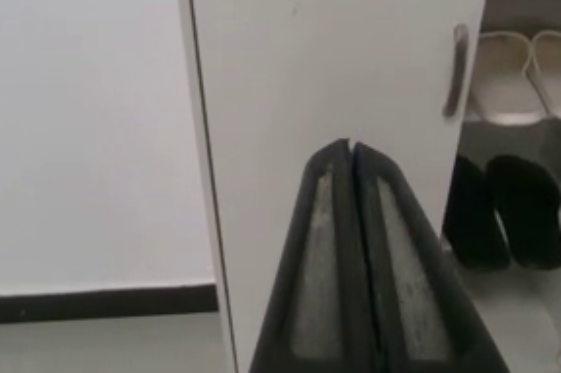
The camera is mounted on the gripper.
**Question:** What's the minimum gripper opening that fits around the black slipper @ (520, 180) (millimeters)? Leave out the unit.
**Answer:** 97

